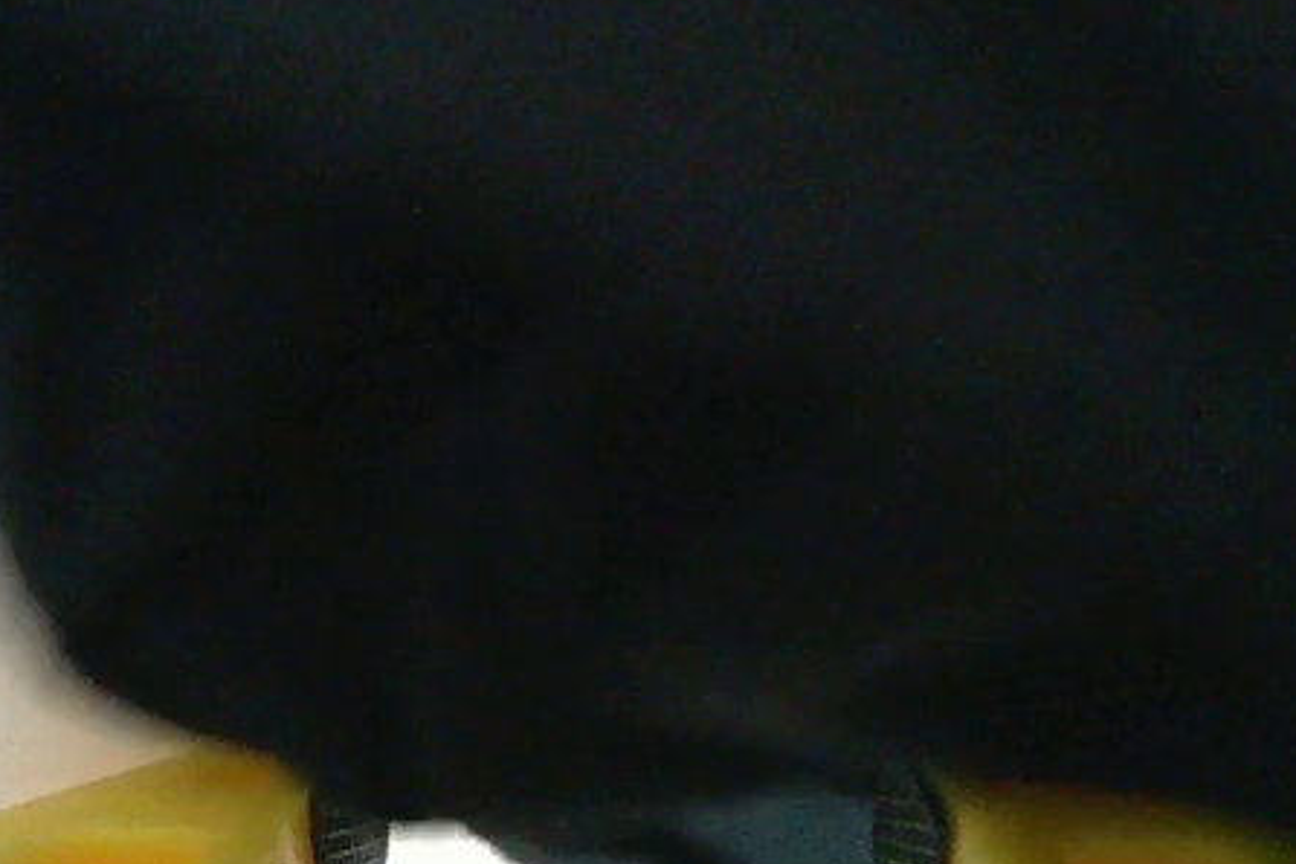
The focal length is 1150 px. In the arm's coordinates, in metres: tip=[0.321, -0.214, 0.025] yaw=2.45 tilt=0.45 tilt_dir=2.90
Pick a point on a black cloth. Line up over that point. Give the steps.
Black cloth: at (688, 224)
Spot straight below the gripper: (631, 773)
Gap right in the image ~ 0.002 m
Gap up in the image ~ 0.046 m
Image right, in the arm's axes = (cos(yaw), sin(yaw)) = (cos(2.45), sin(2.45)) = (-0.770, 0.638)
Image up, in the arm's axes = (-sin(yaw), cos(yaw)) = (-0.638, -0.770)
Move = gap right * image right + gap up * image up = 0.002 * (-0.770, 0.638) + 0.046 * (-0.638, -0.770) = (-0.031, -0.034) m
Goal = tip + move = (0.321, -0.214) + (-0.031, -0.034) = (0.290, -0.248) m
Length of the move = sqrt((-0.031)**2 + (-0.034)**2) = 0.046 m
Lined up before moving (within 0.02 m)? 0.046 >= 0.02, so no
